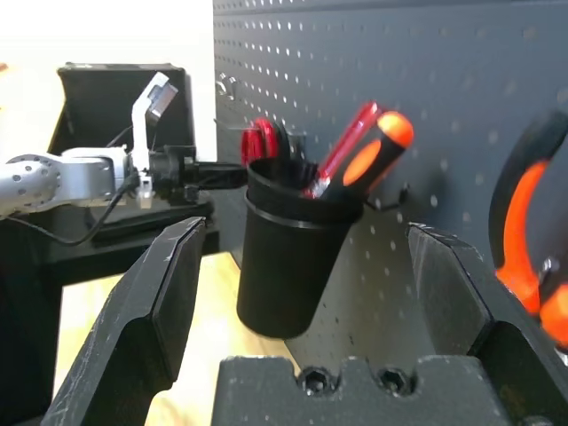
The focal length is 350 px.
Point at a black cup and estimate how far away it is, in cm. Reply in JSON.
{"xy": [295, 234], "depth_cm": 21.6}
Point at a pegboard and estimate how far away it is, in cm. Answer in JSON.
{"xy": [470, 68], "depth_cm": 19.2}
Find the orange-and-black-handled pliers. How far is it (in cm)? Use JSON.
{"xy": [531, 155], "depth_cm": 16.9}
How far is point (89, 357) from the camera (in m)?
0.067
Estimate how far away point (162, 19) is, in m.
1.553
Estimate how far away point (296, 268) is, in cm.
22.9
